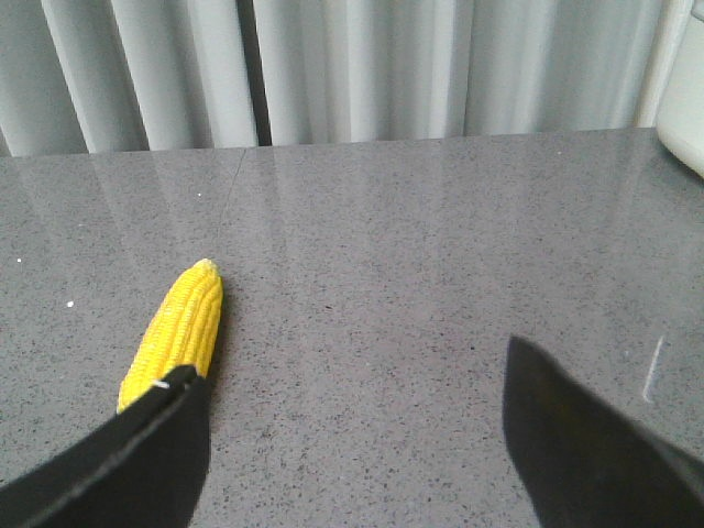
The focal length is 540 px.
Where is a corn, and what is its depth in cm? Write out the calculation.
Position in the image: (179, 338)
Endpoints: (147, 328), (210, 358)
Size in the image = sqrt((210 - 147)^2 + (358 - 328)^2) = 70 px
Actual size: about 4.9 cm
Depth = focal length * actual size / size in the image = 540 * 4.9 / 70 = 37.8 cm
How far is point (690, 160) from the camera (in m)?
0.612
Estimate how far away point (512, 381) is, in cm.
11.3
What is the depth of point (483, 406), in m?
0.374
